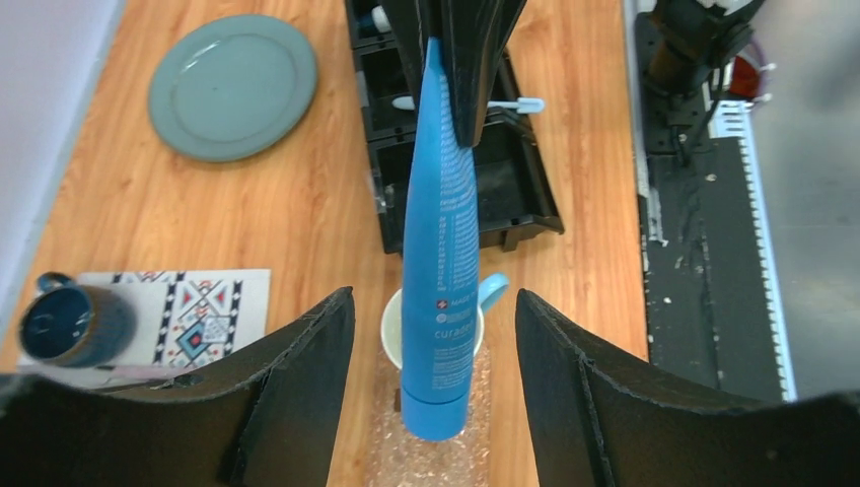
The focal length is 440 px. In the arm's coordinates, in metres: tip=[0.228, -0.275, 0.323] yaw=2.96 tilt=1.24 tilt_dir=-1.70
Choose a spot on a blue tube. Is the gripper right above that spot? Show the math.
Blue tube: at (440, 232)
Spot straight below the gripper: (433, 299)
Offset right in the image ≈ 0.004 m
Offset up in the image ≈ 0.016 m
Image right, in the arm's axes = (cos(yaw), sin(yaw)) = (cos(2.96), sin(2.96)) = (-0.984, 0.181)
Image up, in the arm's axes = (-sin(yaw), cos(yaw)) = (-0.181, -0.984)
Move = offset right × image right + offset up × image up = 0.004 × (-0.984, 0.181) + 0.016 × (-0.181, -0.984) = (-0.007, -0.015) m
New position = tip + move = (0.228, -0.275) + (-0.007, -0.015) = (0.221, -0.290) m
Length of the move = √((-0.007)² + (-0.015)²) = 0.017 m
Lined up (within 0.02 m)? 0.017 < 0.02, so yes
